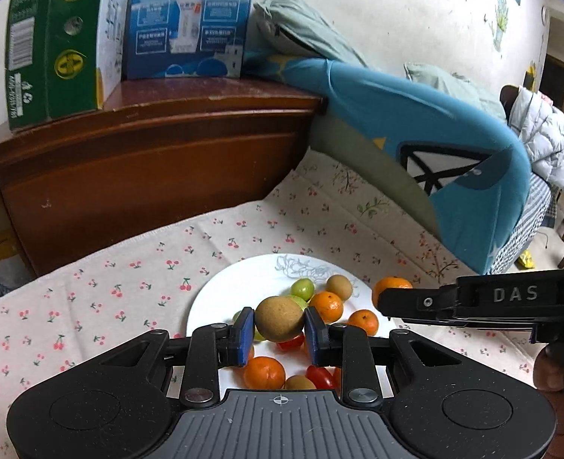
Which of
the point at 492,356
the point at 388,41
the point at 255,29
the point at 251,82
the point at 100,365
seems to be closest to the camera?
the point at 100,365

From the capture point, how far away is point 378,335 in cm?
25.6

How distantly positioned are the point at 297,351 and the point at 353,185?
0.23m

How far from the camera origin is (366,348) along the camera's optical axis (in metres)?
0.08

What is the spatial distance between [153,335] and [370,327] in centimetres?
20.8

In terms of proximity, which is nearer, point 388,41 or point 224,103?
point 224,103

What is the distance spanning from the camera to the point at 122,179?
0.30 meters

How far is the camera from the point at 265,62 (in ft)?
1.64

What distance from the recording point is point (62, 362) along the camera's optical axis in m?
0.18

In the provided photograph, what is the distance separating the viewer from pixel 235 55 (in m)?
0.45

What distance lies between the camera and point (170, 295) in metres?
0.27

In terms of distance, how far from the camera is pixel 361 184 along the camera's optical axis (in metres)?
0.36

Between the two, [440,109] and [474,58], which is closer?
[440,109]

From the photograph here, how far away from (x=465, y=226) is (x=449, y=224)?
19 mm

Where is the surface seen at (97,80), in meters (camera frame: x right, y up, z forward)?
(-0.187, 0.155, 0.211)

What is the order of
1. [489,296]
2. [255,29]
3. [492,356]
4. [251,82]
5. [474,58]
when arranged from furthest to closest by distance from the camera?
[474,58]
[255,29]
[251,82]
[492,356]
[489,296]

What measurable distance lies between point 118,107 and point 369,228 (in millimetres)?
334

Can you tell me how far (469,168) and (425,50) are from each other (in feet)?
3.50

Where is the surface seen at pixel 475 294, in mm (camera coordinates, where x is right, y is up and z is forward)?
(85, -27, 100)

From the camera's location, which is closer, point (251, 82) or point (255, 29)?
point (251, 82)

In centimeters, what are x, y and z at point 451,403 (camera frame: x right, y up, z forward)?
(4.0, -4.0, 4.8)

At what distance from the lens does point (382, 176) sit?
0.34m

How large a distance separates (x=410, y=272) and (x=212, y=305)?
23.8cm
